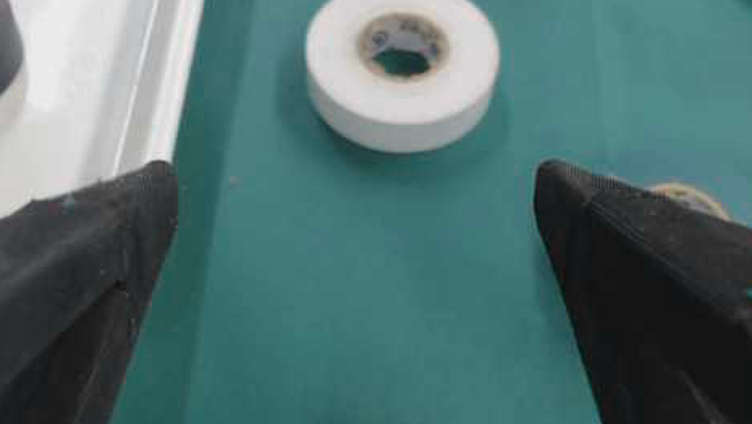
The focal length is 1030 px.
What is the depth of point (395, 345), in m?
0.349
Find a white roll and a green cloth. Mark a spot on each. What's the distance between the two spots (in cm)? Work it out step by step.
White roll: at (400, 52), depth ≈ 42.6 cm
Green cloth: at (356, 327), depth ≈ 35.3 cm
Offset across the image ≈ 10.2 cm
Depth offset = 42.6 - 35.3 = 7.3 cm
Straight-line distance = √(offset across the image² + depth offset²) = √(10.2² + 7.3²) = 12.5 cm
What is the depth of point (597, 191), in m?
0.140
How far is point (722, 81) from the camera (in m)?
0.424
